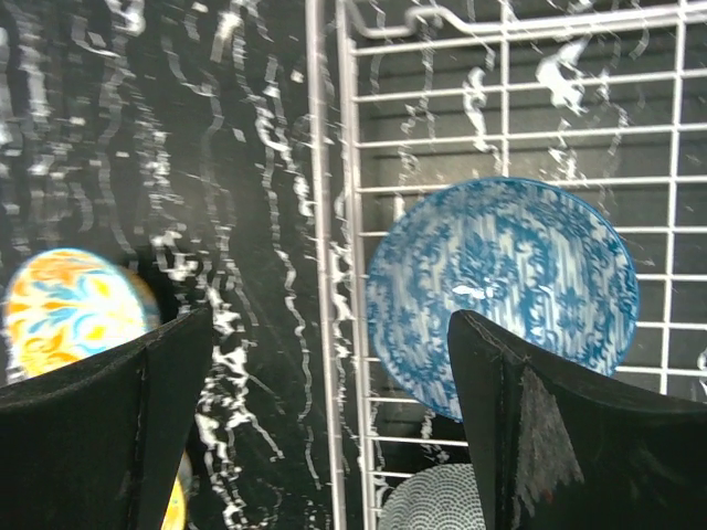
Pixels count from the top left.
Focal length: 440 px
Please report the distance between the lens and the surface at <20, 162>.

Roughly 14.3 inches from the viewpoint.

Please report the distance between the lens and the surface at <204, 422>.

Roughly 14.2 inches from the viewpoint.

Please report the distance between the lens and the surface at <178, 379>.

Roughly 4.6 inches from the viewpoint.

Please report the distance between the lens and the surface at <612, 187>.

Roughly 10.6 inches from the viewpoint.

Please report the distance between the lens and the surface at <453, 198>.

Roughly 7.8 inches from the viewpoint.

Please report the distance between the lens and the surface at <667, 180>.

Roughly 10.3 inches from the viewpoint.

